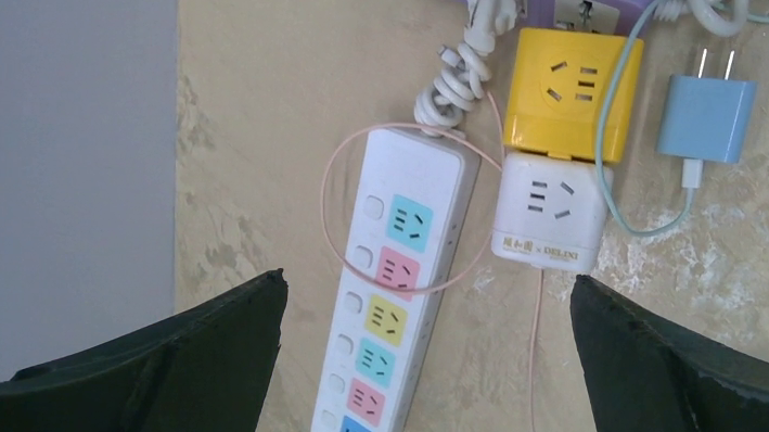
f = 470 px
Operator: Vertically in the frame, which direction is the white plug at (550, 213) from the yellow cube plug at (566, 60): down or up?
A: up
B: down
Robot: B
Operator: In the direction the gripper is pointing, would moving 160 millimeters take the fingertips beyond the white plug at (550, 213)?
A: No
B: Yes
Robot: B
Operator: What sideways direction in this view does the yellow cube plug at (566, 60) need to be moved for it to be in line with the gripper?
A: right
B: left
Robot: B
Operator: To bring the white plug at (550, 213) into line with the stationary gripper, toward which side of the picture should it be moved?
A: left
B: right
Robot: A
